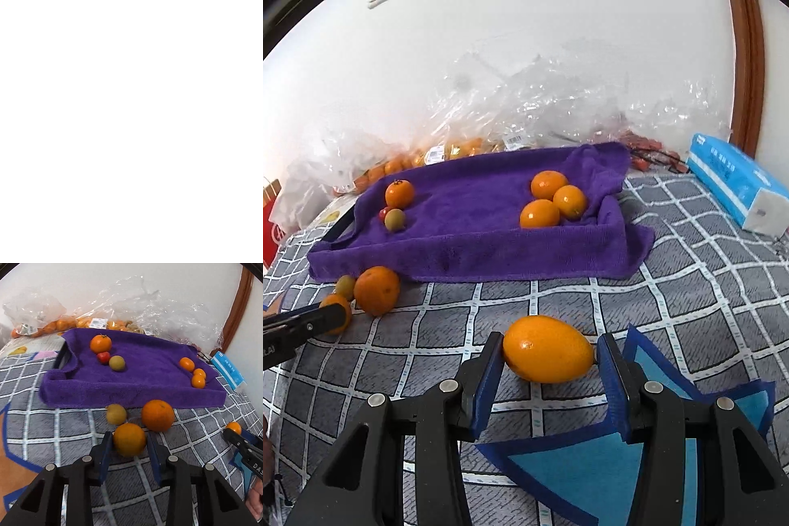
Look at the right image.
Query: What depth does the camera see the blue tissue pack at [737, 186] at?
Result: That's 20.0 cm.
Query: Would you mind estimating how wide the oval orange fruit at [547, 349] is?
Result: 4.0 cm
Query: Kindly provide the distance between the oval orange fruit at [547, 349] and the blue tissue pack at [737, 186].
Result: About 25.7 cm apart.
